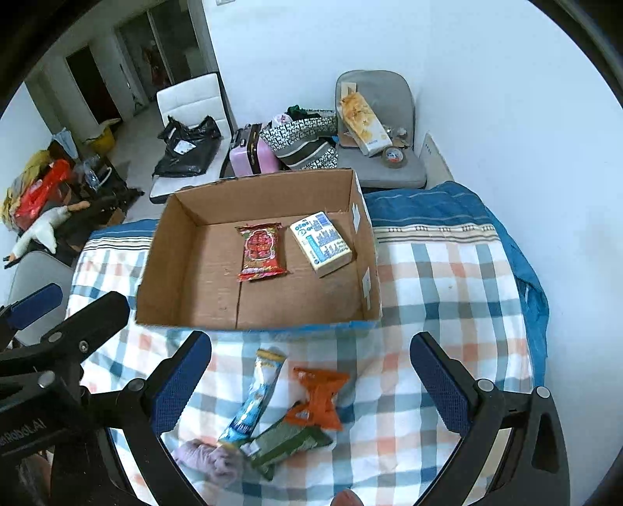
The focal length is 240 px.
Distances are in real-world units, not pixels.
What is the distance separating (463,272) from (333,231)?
0.240m

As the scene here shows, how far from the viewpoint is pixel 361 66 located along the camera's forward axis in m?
0.806

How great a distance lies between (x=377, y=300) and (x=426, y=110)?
40.39 inches

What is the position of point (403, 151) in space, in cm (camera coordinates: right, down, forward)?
(39.1, -48.6, 91.4)

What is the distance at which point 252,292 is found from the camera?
15.29 inches

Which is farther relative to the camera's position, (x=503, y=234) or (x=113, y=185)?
(x=113, y=185)

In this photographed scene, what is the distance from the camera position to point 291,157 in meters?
0.959

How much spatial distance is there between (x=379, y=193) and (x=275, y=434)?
1.558 ft

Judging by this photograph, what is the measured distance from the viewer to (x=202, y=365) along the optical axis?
0.095 metres

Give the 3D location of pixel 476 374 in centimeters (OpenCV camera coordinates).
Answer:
(25.9, 17.6, 28.9)

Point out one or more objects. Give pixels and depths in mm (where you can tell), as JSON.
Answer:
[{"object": "green packet", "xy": [288, 442], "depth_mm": 257}, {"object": "open cardboard box", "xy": [171, 249], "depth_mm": 373}, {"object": "checked cloth", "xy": [447, 292], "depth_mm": 352}, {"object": "blue stick packet", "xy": [255, 397], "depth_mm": 297}, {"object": "red snack packet", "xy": [260, 252], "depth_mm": 398}, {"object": "lilac cloth", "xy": [210, 457]}]

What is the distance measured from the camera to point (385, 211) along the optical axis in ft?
1.457

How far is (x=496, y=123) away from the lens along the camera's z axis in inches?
16.34

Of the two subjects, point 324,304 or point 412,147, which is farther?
point 412,147

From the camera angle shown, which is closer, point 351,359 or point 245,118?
point 351,359

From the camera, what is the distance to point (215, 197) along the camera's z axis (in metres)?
0.399

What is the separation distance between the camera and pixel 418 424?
272 mm

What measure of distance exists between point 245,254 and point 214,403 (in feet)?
0.818
